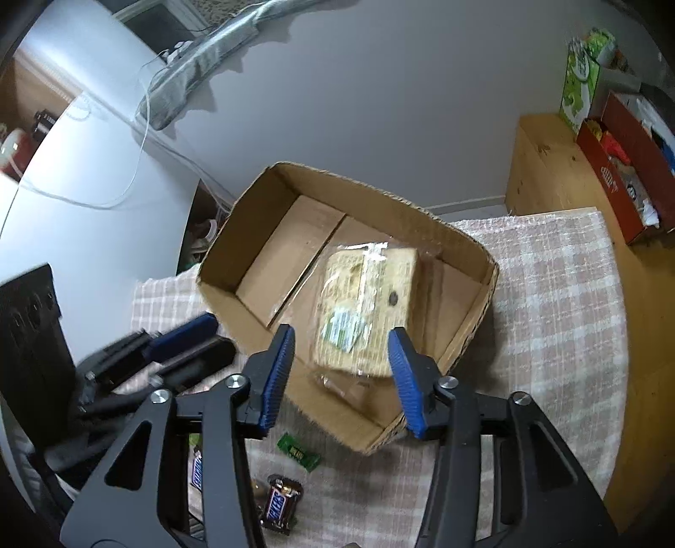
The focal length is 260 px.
Q: I'd like the distance from the camera to the point at (374, 143). A rough figure will do. Answer in a sentence.
A: I'd say 64 centimetres.
Q: What distance separates the point at (281, 289) from the camera? A rough figure will do. Tell me briefly.
A: Around 28 centimetres.
Q: Between the point at (509, 254) and the point at (449, 177), which is nearer the lens? Answer in a sentence.
A: That would be the point at (509, 254).
Q: How far is the point at (551, 214) from where the picture was taken? A rough figure will do. Answer in a sentence.
A: I'd say 19 centimetres.
Q: How far is the point at (273, 410) from where the picture was taken? A rough figure will do. Answer in a sentence.
A: It's 7 centimetres away.
